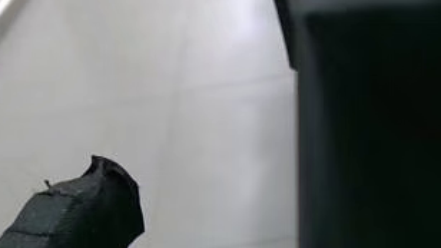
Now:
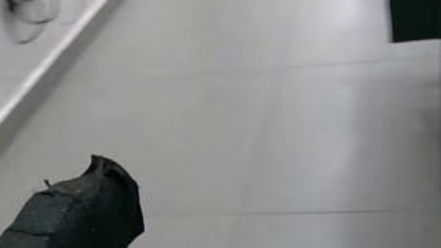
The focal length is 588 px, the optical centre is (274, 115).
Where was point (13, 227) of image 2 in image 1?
on the gripper
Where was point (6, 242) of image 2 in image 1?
on the gripper
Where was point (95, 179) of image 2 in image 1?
on the gripper
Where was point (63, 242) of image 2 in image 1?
on the gripper
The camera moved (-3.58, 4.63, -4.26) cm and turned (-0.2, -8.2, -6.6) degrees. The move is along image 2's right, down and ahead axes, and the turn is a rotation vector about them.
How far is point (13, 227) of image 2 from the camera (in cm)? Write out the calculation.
Same point in image 1: it moves with the camera, so can't triangulate
Depth by eye ≈ 8.2 cm
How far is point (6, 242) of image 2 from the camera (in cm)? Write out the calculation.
Same point in image 1: it moves with the camera, so can't triangulate
Depth by eye ≈ 7.7 cm
